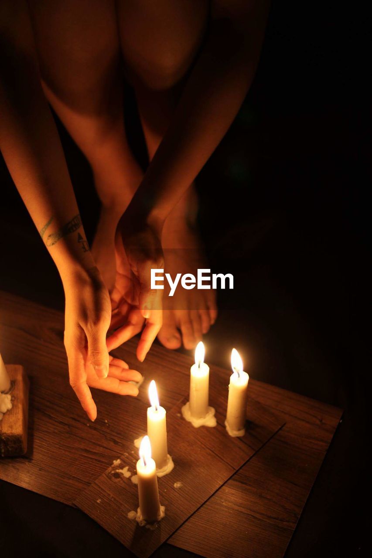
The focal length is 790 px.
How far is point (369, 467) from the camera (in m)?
1.00
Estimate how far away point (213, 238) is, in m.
1.38
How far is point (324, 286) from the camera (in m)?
1.30
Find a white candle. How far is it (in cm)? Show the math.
Pixel: (157, 428)
Edge pixels: (152, 380), (161, 468)
Size in pixels = √((161 - 152)² + (468 - 380)²) = 88 px
Real size ≈ 10.5 cm
Distance from the camera = focal length · real size / size in pixels = 790 · 10.5 / 88 = 94.3 cm
